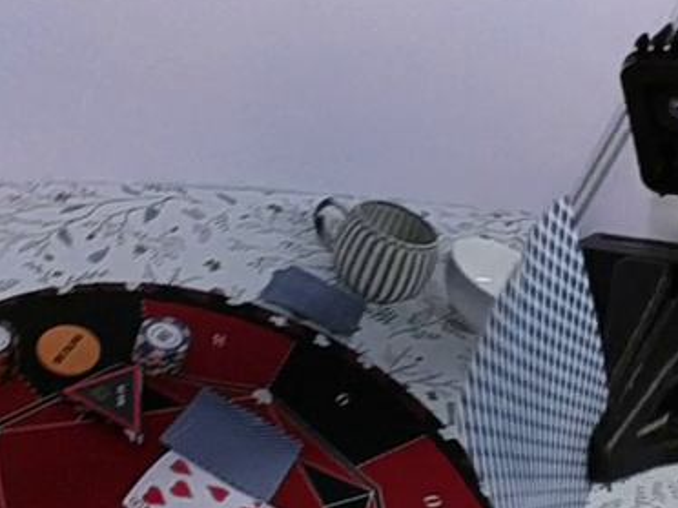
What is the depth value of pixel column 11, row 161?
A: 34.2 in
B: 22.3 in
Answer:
B
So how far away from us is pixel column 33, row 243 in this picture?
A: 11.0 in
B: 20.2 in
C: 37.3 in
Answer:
B
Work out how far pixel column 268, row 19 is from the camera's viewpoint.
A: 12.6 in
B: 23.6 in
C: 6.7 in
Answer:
B
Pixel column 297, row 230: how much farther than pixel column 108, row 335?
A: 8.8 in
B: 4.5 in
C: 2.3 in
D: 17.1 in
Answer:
A
